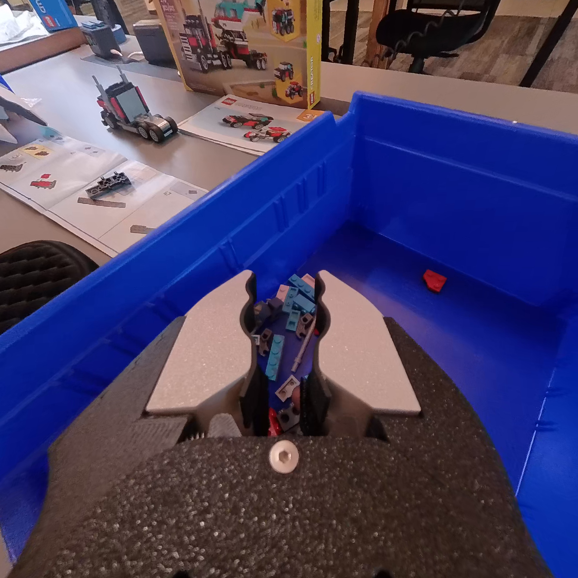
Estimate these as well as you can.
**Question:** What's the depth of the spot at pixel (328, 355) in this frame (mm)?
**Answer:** Roughly 78 mm.

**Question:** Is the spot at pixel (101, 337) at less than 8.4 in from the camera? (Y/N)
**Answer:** Y.

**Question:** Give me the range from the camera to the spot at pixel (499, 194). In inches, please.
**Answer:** Roughly 6.0 in.

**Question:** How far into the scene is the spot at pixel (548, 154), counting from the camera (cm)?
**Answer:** Roughly 13.0 cm.

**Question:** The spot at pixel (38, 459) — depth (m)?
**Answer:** Roughly 0.109 m.

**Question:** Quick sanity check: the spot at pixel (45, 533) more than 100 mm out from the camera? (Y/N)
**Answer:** N.

